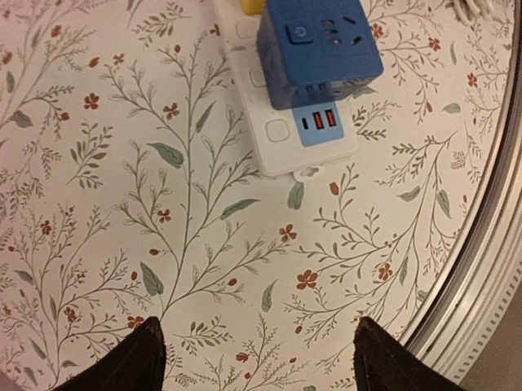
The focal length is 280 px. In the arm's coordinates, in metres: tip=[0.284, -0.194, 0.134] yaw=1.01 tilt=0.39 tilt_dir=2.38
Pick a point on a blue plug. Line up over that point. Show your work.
Blue plug: pixel (318, 50)
Spot straight below the gripper: (246, 246)
Error right in the image ≈ 0.036 m
Error up in the image ≈ 0.125 m
Image right, in the arm's axes = (cos(yaw), sin(yaw)) = (cos(1.01), sin(1.01)) = (0.532, 0.847)
Image up, in the arm's axes = (-sin(yaw), cos(yaw)) = (-0.847, 0.532)
Move = error right * image right + error up * image up = 0.036 * (0.532, 0.847) + 0.125 * (-0.847, 0.532) = (-0.087, 0.097) m
New position = tip + move = (0.284, -0.194) + (-0.087, 0.097) = (0.197, -0.097) m
Length of the move = sqrt((-0.087)^2 + 0.097^2) = 0.130 m
Lined up before moving (within 0.02 m)? 0.130 >= 0.02, so no
